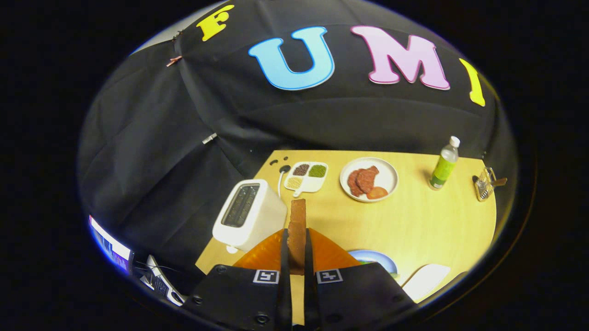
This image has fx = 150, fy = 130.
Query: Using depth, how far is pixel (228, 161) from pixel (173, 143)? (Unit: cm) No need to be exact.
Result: 45
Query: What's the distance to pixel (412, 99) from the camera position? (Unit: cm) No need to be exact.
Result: 38
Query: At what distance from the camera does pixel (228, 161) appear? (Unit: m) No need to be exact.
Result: 1.04
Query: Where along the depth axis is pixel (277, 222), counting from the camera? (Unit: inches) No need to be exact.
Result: 17
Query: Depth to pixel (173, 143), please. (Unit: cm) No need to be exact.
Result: 68
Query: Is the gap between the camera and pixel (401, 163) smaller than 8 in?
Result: Nope.
